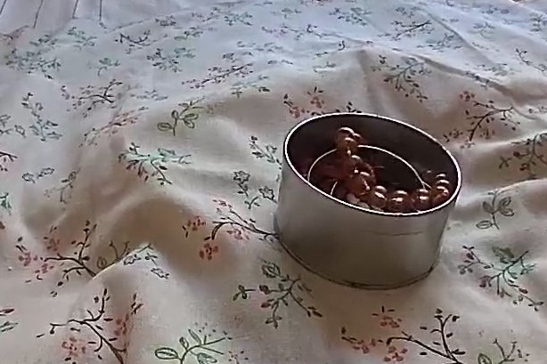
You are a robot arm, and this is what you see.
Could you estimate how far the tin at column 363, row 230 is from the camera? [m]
0.254 m, roughly.
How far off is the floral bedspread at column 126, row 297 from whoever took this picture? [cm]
I'd say 25.7 cm.
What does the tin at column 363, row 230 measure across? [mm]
It measures about 87 mm.
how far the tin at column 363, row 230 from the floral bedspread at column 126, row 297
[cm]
Somewhere around 11.6 cm.
